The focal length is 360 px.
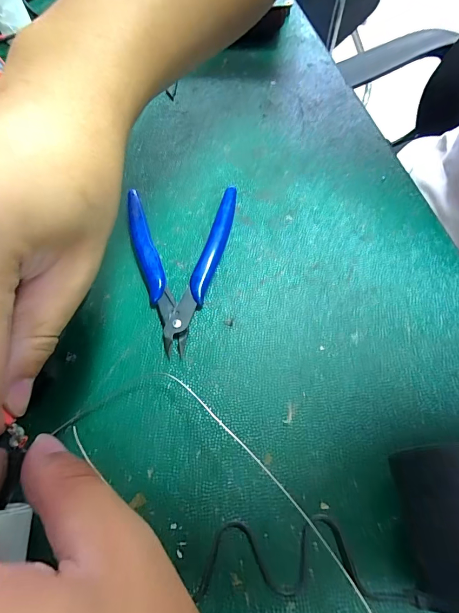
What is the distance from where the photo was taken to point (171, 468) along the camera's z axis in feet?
0.63

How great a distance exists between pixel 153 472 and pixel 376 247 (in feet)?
0.63

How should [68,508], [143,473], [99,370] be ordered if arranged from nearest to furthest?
1. [68,508]
2. [143,473]
3. [99,370]

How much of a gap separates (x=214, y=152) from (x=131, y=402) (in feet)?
0.66

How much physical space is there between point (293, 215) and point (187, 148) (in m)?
0.11

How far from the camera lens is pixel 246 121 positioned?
0.979 feet

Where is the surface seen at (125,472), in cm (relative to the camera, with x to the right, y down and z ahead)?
(-5.3, 8.3, 19.0)

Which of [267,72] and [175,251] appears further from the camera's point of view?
[267,72]

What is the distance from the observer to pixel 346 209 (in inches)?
10.17

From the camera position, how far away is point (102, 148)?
4.97 inches

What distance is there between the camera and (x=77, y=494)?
0.12 metres

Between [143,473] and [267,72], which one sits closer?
[143,473]

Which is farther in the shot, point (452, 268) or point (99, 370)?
point (452, 268)

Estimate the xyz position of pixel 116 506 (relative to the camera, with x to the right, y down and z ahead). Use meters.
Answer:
(-0.035, 0.061, 0.116)

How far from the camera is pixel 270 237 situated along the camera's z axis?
9.80 inches

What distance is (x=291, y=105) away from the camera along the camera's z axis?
0.31m

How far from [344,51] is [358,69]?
77.1 cm

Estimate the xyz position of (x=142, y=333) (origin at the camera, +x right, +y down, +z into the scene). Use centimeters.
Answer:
(-5.4, 1.6, 22.1)

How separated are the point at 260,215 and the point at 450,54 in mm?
537

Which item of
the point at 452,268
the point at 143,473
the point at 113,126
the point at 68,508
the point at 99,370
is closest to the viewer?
the point at 68,508

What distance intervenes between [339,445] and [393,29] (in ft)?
4.48

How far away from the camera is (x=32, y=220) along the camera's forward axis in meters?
0.10

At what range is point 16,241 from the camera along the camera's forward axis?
9.7 centimetres
